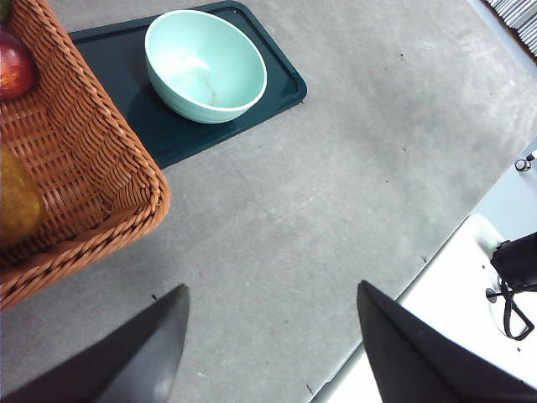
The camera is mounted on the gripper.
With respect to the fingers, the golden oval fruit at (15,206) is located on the left.
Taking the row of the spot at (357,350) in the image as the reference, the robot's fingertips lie above it.
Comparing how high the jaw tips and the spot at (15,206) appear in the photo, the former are lower.
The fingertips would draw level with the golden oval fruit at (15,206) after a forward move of 9.2 cm.
